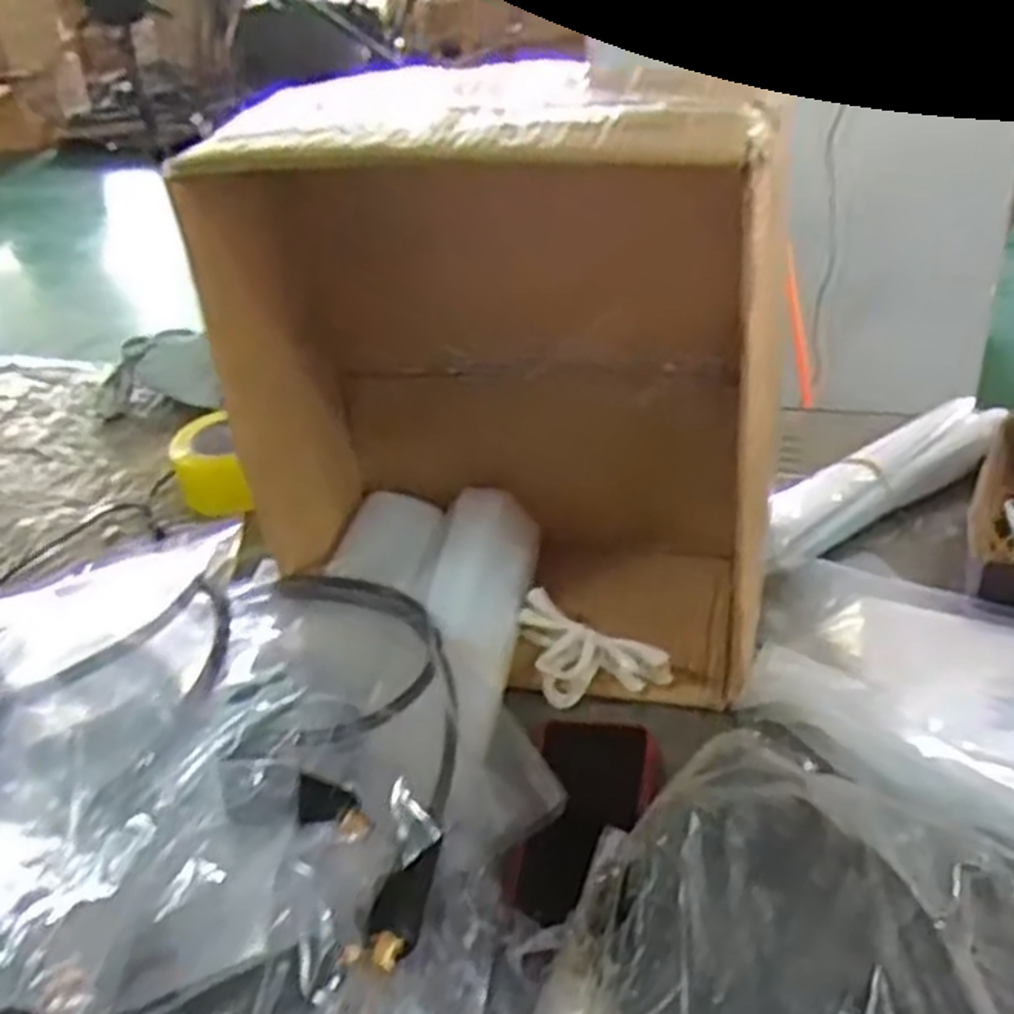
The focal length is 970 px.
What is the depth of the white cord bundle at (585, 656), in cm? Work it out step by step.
Endpoints: (523, 605), (671, 682)
Real size ≈ 12.4 cm
Size in pixels = √((671 - 523)² + (682 - 605)²) = 167 px
Distance from the camera = focal length × real size / size in pixels = 970 × 12.4 / 167 = 72.0 cm
